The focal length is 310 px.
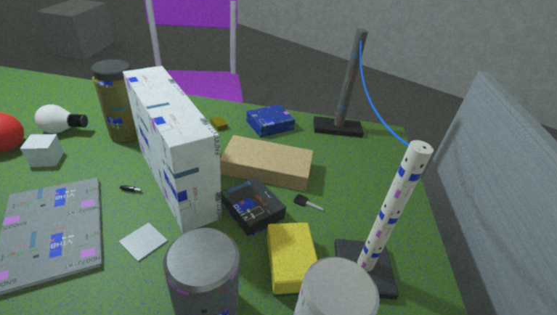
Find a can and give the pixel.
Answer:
[335,300]

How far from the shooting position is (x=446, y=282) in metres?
0.44

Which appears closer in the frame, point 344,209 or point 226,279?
point 226,279

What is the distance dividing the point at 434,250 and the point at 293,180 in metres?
0.25

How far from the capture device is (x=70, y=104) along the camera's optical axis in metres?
0.70

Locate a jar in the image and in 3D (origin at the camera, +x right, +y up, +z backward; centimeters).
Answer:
(115, 99), at (-28.3, 10.0, -54.9)

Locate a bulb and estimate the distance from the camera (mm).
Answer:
(58, 119), 588 mm

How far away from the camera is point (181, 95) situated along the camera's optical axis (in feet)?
1.50

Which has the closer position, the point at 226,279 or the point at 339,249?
the point at 226,279

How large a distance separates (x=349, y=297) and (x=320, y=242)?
0.596ft

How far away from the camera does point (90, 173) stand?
538 mm

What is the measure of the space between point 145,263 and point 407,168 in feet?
1.14

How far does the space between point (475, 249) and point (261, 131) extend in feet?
1.55

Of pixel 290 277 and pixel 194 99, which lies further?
pixel 194 99

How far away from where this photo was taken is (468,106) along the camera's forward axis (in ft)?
2.27

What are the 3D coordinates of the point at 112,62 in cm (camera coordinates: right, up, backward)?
(-29.1, 16.7, -55.6)

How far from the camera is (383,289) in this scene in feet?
1.32

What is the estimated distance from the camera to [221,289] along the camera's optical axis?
297 mm

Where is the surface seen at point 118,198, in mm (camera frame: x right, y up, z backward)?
(-255, -66, -501)

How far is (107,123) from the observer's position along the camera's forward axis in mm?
585

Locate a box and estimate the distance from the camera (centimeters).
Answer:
(266, 162), 55.4 centimeters
